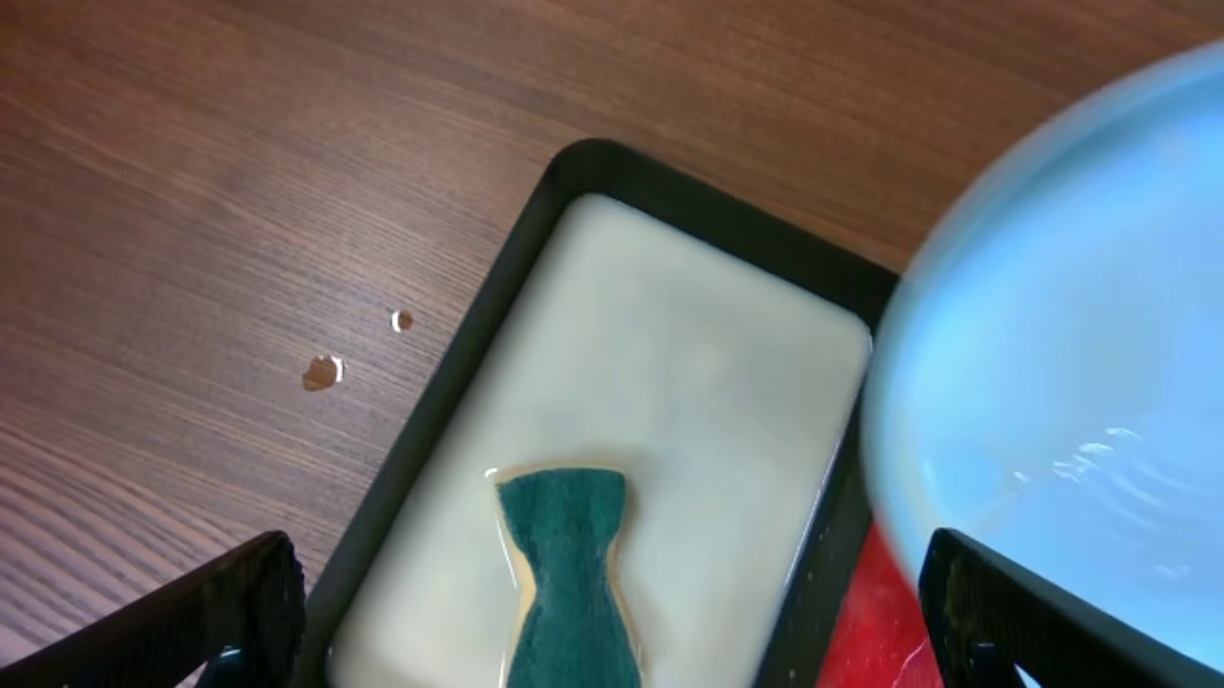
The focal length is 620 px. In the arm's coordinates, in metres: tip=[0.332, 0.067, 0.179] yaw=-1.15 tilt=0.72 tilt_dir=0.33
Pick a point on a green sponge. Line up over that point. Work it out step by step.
Green sponge: pixel (563, 503)
Spot straight below the gripper: (577, 533)
Gap right in the picture ≈ -0.007 m
Gap up in the picture ≈ 0.012 m
Picture right, in the arm's axes = (cos(yaw), sin(yaw)) = (cos(-1.15), sin(-1.15)) = (0.408, -0.913)
Picture up, in the arm's axes = (-sin(yaw), cos(yaw)) = (0.913, 0.408)
Move = gap right × picture right + gap up × picture up = -0.007 × (0.408, -0.913) + 0.012 × (0.913, 0.408) = (0.008, 0.011) m
Goal = tip + move = (0.332, 0.067) + (0.008, 0.011) = (0.340, 0.078) m
Length of the move = √(0.008² + 0.011²) = 0.014 m
Already lined up (within 0.02 m)? 0.014 < 0.02, so yes
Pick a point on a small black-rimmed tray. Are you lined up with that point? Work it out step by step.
Small black-rimmed tray: pixel (660, 350)
Spot straight below the gripper: (577, 533)
Gap right in the picture ≈ 0.039 m
Gap up in the picture ≈ 0.084 m
Picture right, in the arm's axes = (cos(yaw), sin(yaw)) = (cos(-1.15), sin(-1.15)) = (0.408, -0.913)
Picture up, in the arm's axes = (-sin(yaw), cos(yaw)) = (0.913, 0.408)
Move = gap right × picture right + gap up × picture up = 0.039 × (0.408, -0.913) + 0.084 × (0.913, 0.408) = (0.093, -0.001) m
Goal = tip + move = (0.332, 0.067) + (0.093, -0.001) = (0.425, 0.066) m
Length of the move = √(0.093² + (-0.001)²) = 0.093 m
Lined up (within 0.02 m)? 0.093 ≥ 0.02, so no
